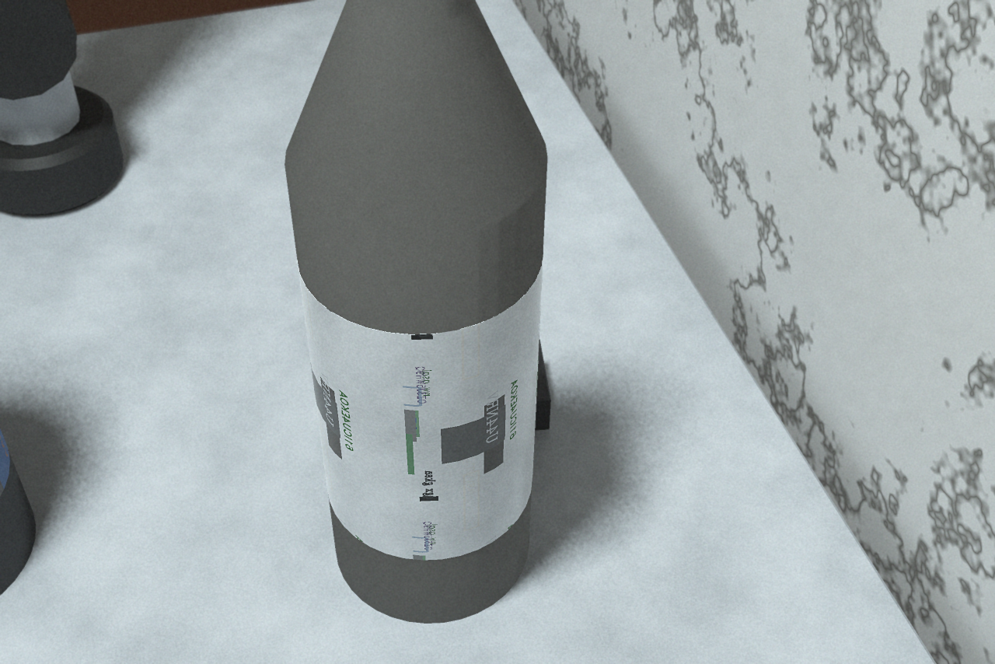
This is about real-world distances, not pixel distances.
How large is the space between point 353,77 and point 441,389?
0.101 meters

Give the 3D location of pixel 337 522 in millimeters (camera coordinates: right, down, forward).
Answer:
(-58, 69, 454)

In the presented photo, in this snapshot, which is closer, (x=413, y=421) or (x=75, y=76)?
(x=413, y=421)

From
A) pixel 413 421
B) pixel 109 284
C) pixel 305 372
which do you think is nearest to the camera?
pixel 413 421

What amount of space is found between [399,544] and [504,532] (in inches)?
1.52

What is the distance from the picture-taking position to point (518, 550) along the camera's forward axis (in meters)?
0.467

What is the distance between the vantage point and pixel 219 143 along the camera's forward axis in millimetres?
681

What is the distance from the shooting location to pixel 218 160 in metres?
0.670

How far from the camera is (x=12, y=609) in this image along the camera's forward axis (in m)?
0.468

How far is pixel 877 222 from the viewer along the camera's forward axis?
18.29 inches

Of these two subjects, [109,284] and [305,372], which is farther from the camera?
[109,284]

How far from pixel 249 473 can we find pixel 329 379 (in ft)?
0.458

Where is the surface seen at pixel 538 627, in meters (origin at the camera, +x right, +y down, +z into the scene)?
(0.015, 0.110, 0.465)

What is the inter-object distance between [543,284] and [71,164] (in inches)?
9.47

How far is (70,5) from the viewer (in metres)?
1.965

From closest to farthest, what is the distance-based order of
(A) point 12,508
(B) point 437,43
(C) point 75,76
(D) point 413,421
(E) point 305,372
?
1. (B) point 437,43
2. (D) point 413,421
3. (A) point 12,508
4. (E) point 305,372
5. (C) point 75,76

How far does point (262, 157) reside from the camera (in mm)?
672

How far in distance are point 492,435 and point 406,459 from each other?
2.8 cm

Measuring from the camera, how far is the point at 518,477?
43.4 cm

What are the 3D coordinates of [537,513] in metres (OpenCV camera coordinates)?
(0.016, 0.073, 0.503)

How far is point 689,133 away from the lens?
0.613m

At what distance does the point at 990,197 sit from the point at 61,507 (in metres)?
0.365

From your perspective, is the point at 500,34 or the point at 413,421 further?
the point at 500,34
